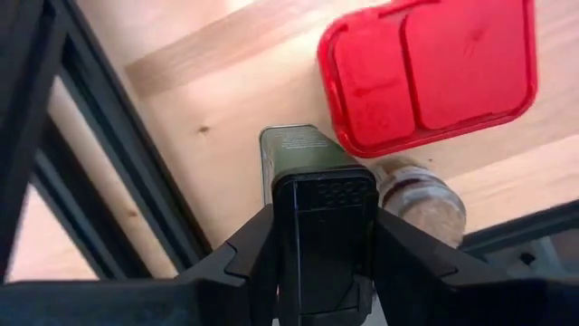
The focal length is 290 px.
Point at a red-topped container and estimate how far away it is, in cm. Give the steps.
Pixel: (425, 73)
Edge pixels: (327, 93), (535, 41)
Apparent size = √((535 − 327)² + (93 − 41)²) = 214 px
True size ≈ 6.7 cm
Distance from the camera = focal length × true size / apparent size = 290 × 6.7 / 214 = 9.1 cm
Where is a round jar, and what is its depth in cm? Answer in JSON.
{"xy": [423, 201], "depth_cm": 13.2}
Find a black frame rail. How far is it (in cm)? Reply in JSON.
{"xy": [136, 164], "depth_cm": 17.7}
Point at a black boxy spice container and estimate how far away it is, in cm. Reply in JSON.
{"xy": [322, 204], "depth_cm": 8.1}
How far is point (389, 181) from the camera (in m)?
0.15
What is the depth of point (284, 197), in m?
0.08
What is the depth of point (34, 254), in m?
0.22
